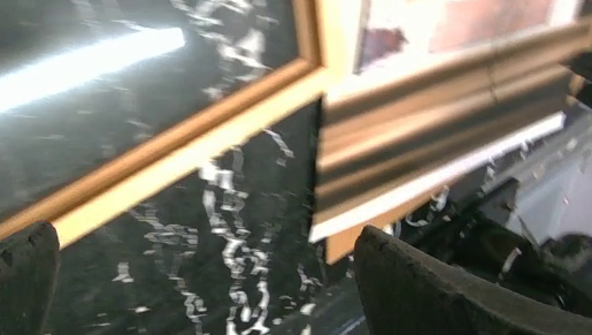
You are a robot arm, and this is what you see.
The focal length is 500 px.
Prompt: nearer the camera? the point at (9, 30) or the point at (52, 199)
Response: point at (9, 30)

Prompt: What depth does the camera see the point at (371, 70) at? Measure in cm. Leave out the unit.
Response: 36.1

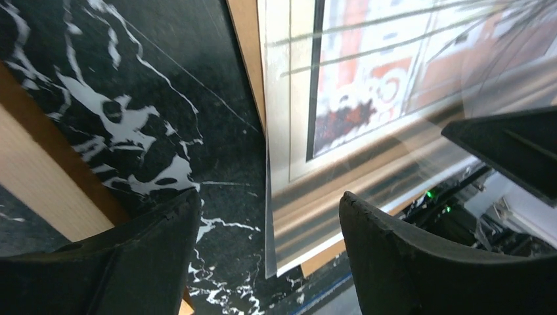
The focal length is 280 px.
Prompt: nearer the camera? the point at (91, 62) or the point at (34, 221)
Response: point at (91, 62)

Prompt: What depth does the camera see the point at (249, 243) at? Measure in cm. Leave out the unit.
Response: 20.7

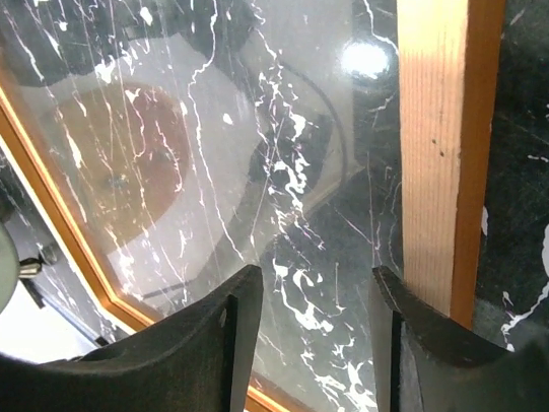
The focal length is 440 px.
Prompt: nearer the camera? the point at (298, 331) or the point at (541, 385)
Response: point at (541, 385)

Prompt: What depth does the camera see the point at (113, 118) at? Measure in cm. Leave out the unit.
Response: 24.1

